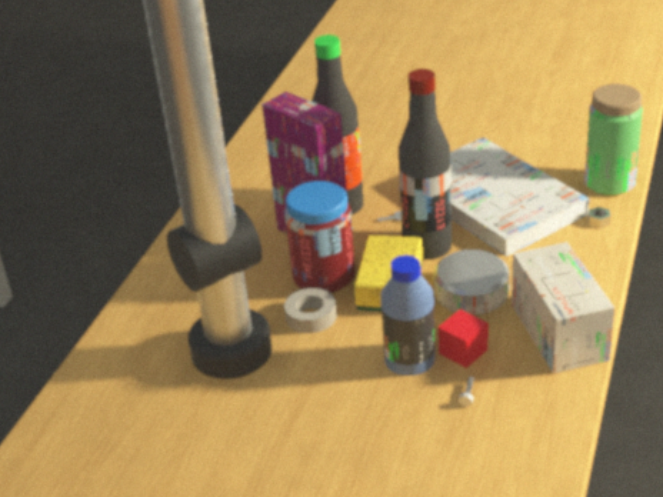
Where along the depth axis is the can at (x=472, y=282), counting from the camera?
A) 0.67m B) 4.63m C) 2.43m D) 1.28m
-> D) 1.28m
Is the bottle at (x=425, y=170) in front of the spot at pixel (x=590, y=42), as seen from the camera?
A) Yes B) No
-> A) Yes
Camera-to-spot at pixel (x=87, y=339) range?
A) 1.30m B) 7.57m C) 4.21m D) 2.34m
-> A) 1.30m
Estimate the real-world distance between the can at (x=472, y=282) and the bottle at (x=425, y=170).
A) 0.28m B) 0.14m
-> B) 0.14m
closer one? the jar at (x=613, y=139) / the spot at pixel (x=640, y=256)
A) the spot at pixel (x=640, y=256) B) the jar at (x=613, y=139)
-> B) the jar at (x=613, y=139)
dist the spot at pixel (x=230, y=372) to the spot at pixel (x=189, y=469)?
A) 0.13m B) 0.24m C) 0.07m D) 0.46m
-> A) 0.13m
